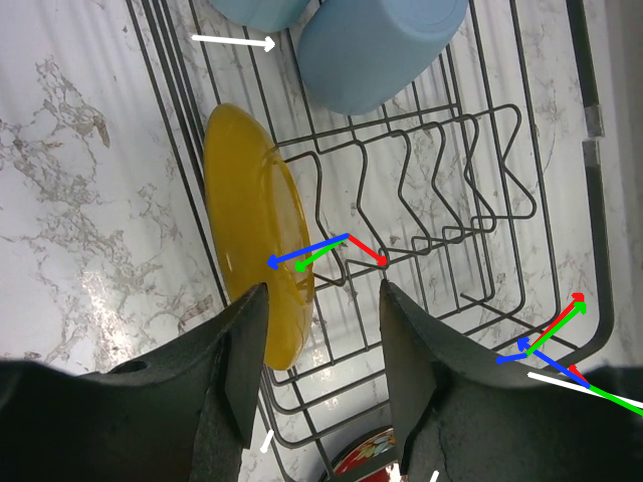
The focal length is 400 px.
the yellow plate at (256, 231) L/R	left
